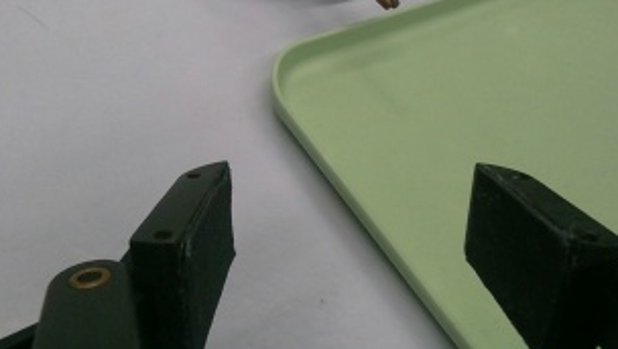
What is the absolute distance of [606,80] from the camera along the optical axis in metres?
0.292

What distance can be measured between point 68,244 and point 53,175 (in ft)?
0.100

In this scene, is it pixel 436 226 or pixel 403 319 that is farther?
pixel 436 226

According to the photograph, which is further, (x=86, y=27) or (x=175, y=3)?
(x=175, y=3)

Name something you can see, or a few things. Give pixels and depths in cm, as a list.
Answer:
- flat pale green plastic tray [527,118]: 25.0 cm

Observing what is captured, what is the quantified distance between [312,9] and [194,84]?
9.4cm

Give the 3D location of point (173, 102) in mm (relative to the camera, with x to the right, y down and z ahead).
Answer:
(-62, -33, 202)

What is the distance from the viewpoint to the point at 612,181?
0.240 m

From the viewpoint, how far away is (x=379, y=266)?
0.590 ft

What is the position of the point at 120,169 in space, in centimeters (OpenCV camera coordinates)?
(-7.6, -0.2, 17.8)

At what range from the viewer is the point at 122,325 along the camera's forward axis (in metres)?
0.059

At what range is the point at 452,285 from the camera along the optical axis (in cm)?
18.1

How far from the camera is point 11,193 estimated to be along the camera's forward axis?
16.2cm

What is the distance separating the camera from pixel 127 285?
0.224 feet

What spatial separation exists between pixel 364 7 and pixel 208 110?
131mm

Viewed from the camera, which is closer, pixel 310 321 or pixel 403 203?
pixel 310 321

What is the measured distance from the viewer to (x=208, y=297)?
84 millimetres

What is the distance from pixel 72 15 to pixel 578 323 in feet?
0.783
